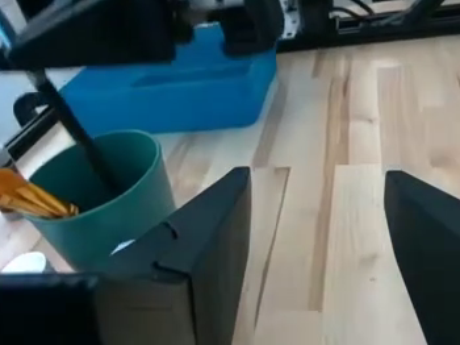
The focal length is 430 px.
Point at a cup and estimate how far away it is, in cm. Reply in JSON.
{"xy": [113, 220], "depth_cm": 22.9}
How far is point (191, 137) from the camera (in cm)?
50.4
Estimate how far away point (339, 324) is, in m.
0.274
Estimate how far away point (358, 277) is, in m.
0.301
